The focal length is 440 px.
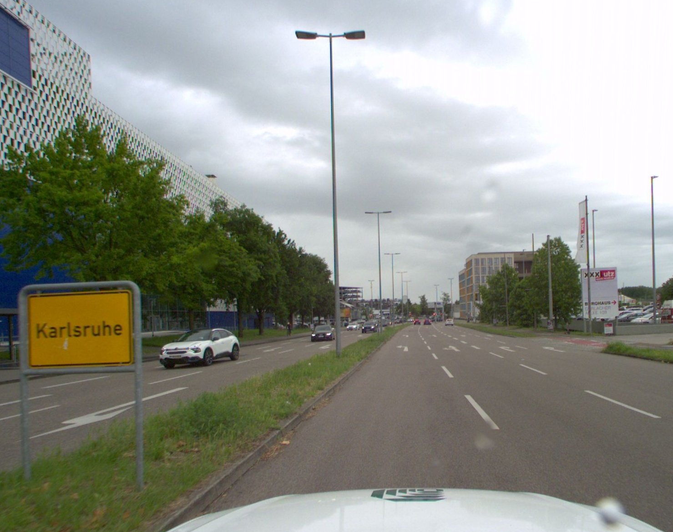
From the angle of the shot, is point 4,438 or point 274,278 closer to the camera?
point 4,438

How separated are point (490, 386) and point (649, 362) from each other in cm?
881

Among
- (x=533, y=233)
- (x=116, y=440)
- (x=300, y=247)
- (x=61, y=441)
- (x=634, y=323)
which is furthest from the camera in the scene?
(x=300, y=247)

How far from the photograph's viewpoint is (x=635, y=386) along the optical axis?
30.5 ft

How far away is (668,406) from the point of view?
6937 mm

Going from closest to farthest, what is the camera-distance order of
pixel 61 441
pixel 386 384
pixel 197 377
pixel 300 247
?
pixel 61 441, pixel 386 384, pixel 197 377, pixel 300 247

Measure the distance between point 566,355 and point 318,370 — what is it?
1213 cm

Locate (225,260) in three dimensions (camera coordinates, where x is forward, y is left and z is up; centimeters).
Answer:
(4098, 945, 28)

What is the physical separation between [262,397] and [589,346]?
23.5 metres

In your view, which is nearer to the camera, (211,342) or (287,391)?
(287,391)

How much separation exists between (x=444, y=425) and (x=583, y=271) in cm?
3522

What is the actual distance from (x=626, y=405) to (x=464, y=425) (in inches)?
139

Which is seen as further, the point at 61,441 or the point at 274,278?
the point at 274,278

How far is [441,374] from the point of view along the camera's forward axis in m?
12.2

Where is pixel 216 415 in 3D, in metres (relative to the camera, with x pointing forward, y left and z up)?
(5.39, 1.41, -1.78)

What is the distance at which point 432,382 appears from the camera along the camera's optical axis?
10.6m

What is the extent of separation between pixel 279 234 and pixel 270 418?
185 feet

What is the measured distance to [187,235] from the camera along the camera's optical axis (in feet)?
121

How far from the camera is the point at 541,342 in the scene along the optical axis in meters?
30.1

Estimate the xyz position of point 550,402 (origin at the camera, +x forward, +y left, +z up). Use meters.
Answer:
(7.77, -4.12, -2.56)

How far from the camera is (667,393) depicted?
8.21 meters

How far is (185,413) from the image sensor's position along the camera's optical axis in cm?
569

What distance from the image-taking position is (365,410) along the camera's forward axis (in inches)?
293
